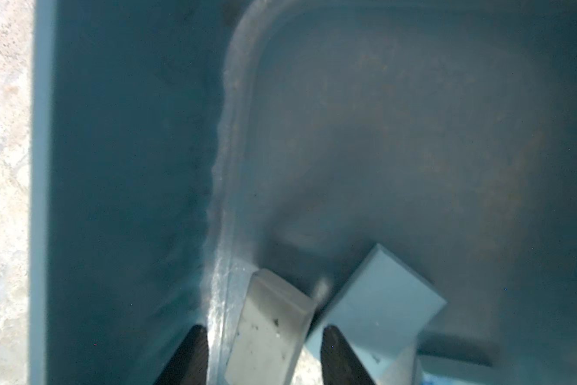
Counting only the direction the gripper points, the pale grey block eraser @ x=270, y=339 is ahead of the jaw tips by 0.9cm.
